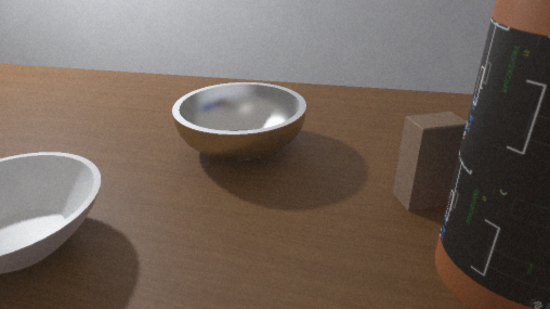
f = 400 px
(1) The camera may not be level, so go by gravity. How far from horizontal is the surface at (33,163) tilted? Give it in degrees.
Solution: 64
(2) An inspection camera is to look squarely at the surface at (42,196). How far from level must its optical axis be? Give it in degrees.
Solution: 46
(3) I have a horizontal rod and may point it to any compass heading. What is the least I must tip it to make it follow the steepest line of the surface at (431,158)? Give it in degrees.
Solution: 90
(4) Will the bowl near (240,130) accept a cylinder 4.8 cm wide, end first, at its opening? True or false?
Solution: true
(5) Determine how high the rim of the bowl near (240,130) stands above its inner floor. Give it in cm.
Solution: 3.2
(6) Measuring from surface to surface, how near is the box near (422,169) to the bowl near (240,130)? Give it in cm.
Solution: 7.0
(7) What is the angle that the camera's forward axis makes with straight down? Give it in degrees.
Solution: 61
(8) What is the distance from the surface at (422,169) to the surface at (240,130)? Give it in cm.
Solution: 15.4
